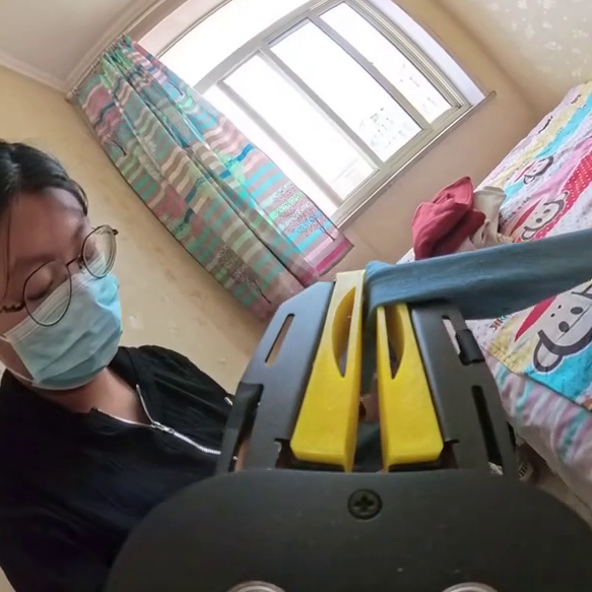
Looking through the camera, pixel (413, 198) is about 1.713m away.
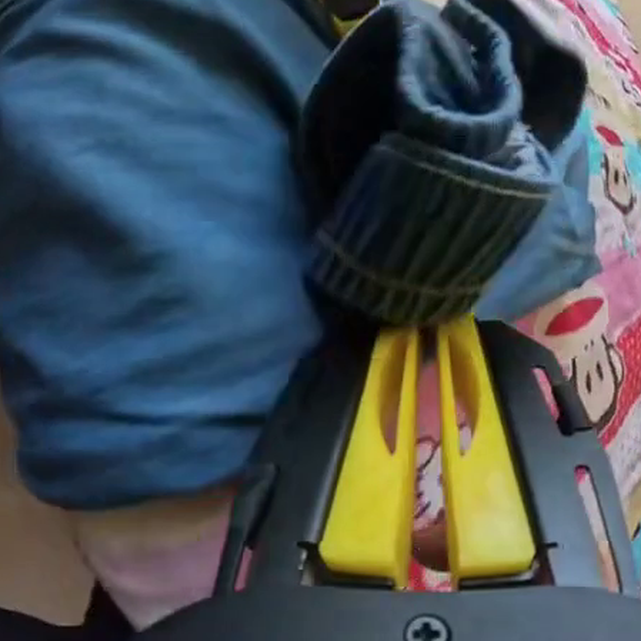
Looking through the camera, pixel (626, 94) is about 0.755m away.
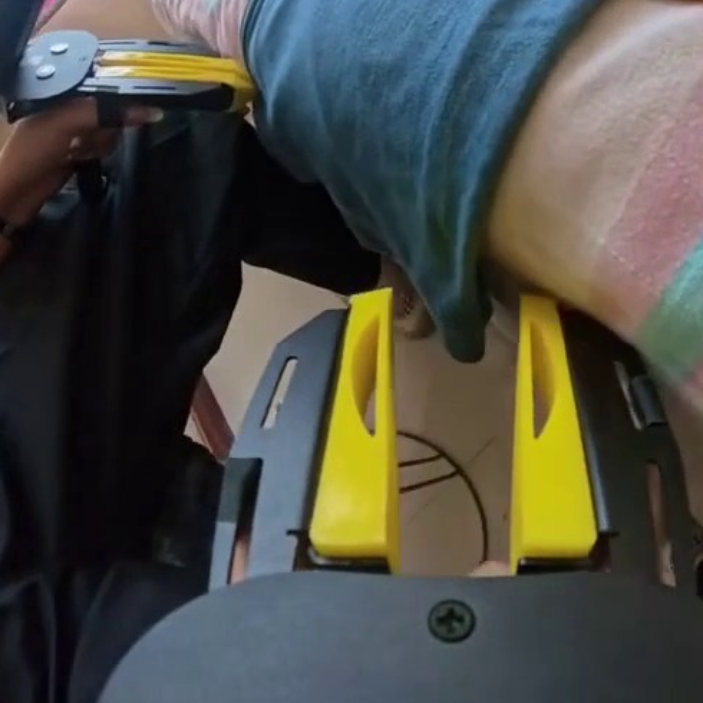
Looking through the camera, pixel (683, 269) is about 0.078m away.
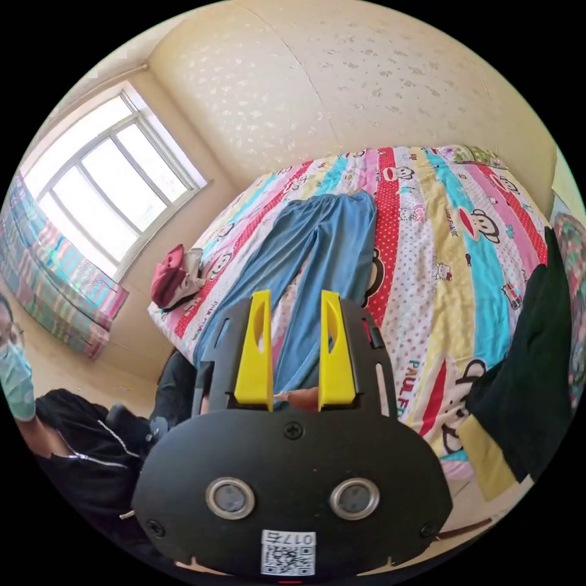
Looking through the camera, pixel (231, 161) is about 1.680m away.
